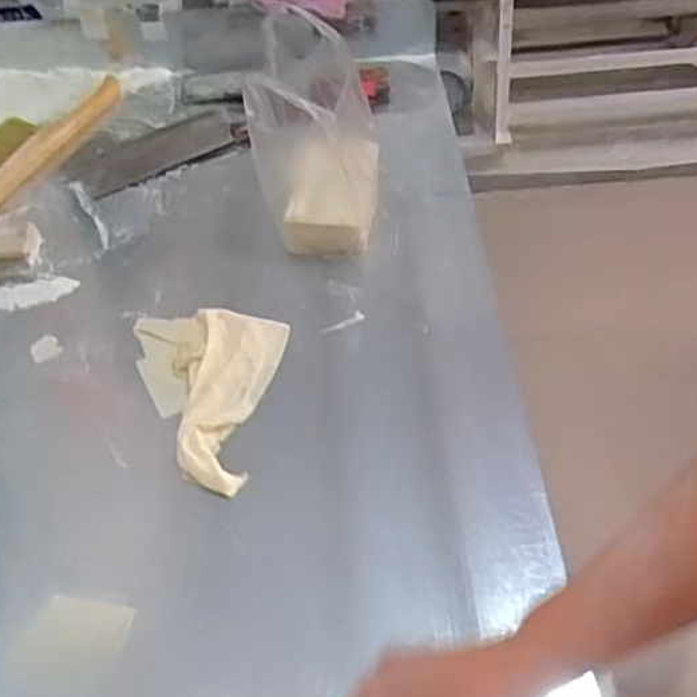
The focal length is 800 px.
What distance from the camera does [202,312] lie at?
0.893 meters

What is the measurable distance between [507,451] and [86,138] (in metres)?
0.762

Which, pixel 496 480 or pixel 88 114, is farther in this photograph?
pixel 88 114

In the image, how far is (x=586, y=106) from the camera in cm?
254.9

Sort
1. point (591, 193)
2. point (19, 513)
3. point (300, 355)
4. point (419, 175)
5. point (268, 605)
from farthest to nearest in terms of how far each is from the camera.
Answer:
point (591, 193) → point (419, 175) → point (300, 355) → point (19, 513) → point (268, 605)

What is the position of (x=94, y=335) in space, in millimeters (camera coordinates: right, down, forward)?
(-277, -14, 911)

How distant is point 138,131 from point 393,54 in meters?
0.410

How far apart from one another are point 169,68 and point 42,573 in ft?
2.767

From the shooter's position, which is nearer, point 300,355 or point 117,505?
point 117,505

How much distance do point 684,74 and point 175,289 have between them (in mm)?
2193

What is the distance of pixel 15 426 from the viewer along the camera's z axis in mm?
825

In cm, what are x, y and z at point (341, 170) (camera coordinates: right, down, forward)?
(-0.6, -20.5, 92.8)

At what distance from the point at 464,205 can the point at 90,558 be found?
0.631m

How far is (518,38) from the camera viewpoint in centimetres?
254.5

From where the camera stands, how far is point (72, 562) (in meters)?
0.711

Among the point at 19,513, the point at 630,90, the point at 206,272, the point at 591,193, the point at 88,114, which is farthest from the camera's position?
the point at 591,193

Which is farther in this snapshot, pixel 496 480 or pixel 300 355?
pixel 300 355

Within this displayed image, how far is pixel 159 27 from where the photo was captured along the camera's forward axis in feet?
3.953

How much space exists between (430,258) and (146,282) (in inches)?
13.10

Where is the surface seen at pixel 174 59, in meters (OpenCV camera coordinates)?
(-0.263, -0.442, 1.264)

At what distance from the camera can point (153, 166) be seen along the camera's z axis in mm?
1109

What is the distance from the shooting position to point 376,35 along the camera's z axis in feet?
4.069

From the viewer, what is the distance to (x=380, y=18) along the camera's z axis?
1221 millimetres
